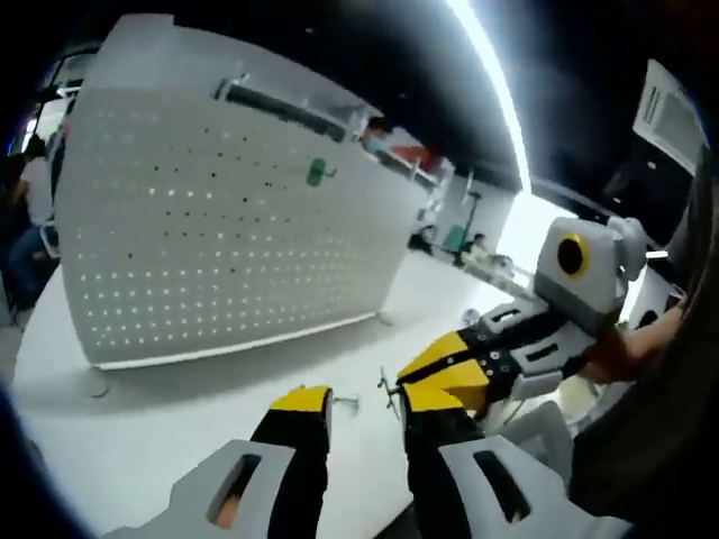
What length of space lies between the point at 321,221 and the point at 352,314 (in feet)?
0.911

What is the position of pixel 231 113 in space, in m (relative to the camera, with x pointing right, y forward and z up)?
(-0.156, 0.205, 0.192)

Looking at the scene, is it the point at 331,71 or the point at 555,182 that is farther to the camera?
the point at 555,182

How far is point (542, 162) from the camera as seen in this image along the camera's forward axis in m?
2.902

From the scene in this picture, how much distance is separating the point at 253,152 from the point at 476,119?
3.825 m

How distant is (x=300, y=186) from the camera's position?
331mm

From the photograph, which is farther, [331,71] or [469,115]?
[469,115]

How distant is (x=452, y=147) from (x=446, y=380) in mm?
4842

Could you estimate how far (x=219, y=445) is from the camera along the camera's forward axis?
0.194 meters

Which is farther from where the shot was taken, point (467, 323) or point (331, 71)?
point (331, 71)

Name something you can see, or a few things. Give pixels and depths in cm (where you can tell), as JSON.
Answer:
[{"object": "white tabletop", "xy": [135, 432]}, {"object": "green hook", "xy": [317, 171], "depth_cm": 33.8}]

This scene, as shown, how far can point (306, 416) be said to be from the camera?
80mm

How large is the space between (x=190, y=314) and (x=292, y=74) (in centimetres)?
307.1

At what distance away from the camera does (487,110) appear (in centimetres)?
243.7

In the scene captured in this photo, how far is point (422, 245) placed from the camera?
2.497 meters

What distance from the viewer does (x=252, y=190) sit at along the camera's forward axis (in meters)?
0.278

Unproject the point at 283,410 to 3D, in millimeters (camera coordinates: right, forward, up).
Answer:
(-32, 82, -55)

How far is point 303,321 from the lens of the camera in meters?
0.469
